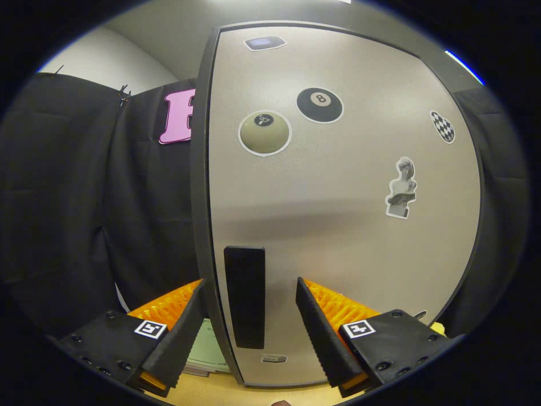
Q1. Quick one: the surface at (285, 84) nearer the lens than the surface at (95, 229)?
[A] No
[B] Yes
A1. [B]

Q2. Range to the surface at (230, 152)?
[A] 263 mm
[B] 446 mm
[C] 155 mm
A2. [C]

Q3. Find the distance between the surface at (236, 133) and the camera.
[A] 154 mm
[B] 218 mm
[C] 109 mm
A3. [A]

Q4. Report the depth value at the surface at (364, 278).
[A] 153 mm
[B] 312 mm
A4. [A]

